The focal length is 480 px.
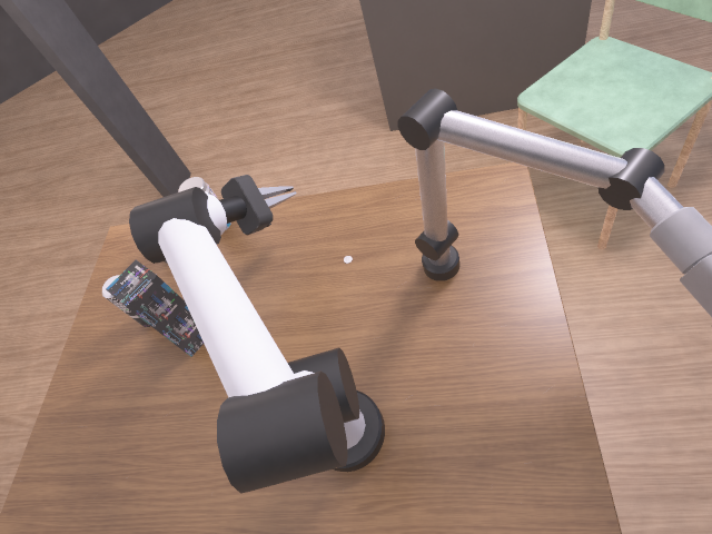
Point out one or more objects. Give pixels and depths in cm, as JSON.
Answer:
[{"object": "box", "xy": [157, 306], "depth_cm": 84.1}]

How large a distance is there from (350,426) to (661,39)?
95.71 inches

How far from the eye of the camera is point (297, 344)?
0.92 meters

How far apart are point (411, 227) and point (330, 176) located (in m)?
1.31

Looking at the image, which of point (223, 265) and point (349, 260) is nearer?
point (223, 265)

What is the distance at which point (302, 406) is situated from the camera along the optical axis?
456 millimetres

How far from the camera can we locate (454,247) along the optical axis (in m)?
0.92

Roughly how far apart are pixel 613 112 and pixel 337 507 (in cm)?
134.3

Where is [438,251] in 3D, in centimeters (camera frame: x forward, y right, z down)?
(83.6, 14.3, -2.6)

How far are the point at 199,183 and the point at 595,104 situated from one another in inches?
47.12

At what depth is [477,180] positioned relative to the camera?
1033 millimetres

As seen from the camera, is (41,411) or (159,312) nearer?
(159,312)

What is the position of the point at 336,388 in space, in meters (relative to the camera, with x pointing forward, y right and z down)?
(0.597, -0.024, 0.151)

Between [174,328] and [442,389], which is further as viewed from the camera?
[174,328]

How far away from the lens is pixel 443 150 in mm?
661

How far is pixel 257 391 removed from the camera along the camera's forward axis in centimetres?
49.3

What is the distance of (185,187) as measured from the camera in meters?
1.04

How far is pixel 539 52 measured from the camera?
196.5 centimetres
